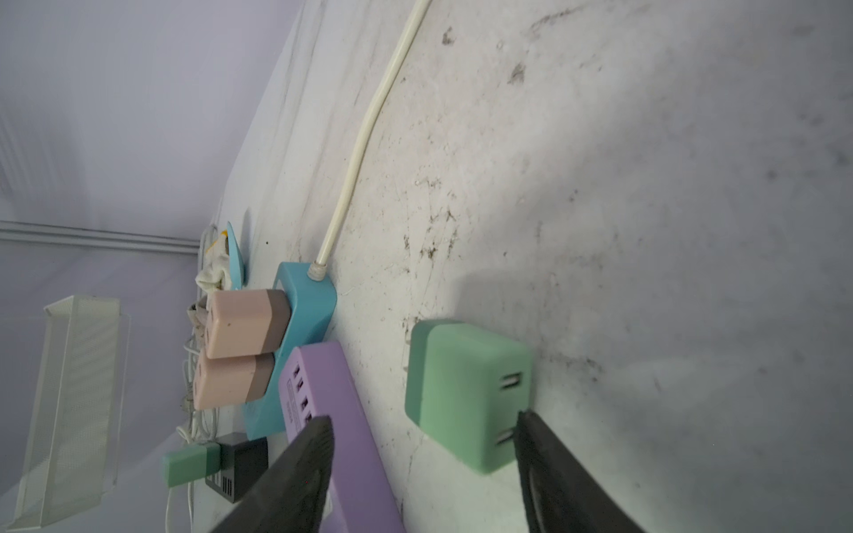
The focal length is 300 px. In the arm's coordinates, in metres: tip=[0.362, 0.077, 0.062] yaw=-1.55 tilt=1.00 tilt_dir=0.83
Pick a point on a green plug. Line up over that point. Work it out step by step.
Green plug: at (466, 392)
Where the gripper would land: (459, 413)
Offset right in the picture ≈ 0.003 m
Offset up in the picture ≈ 0.008 m
Picture right, in the arm's axes = (cos(yaw), sin(yaw)) = (cos(-1.55), sin(-1.55)) = (0.021, -1.000)
Picture up, in the arm's axes = (-sin(yaw), cos(yaw)) = (1.000, 0.021)
Move = offset right · picture right + offset up · picture up = 0.003 · (0.021, -1.000) + 0.008 · (1.000, 0.021) = (0.008, -0.003) m
Goal = tip + move = (0.362, 0.077) + (0.008, -0.003) = (0.370, 0.074) m
Length of the move = √(0.008² + (-0.003)²) = 0.009 m
Already lined up (within 0.02 m)? 0.009 < 0.02, so yes
